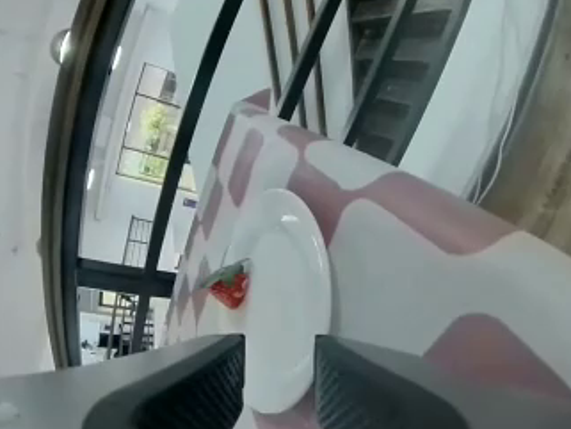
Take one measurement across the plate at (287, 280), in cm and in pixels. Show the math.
Physical size: about 14.9 cm
Opposite edges: (270, 189), (296, 403)
Size in the image = sqrt((296 - 270)^2 + (403 - 189)^2) = 216 px
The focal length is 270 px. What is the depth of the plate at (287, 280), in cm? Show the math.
Depth = focal length * physical size / size in the image = 270 * 14.9 / 216 = 18.6 cm
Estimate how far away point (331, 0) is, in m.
0.48
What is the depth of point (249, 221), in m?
0.24
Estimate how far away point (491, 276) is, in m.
0.07
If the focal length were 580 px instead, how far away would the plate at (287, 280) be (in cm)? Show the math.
Depth = focal length * physical size / size in the image = 580 * 14.9 / 216 = 40.0 cm
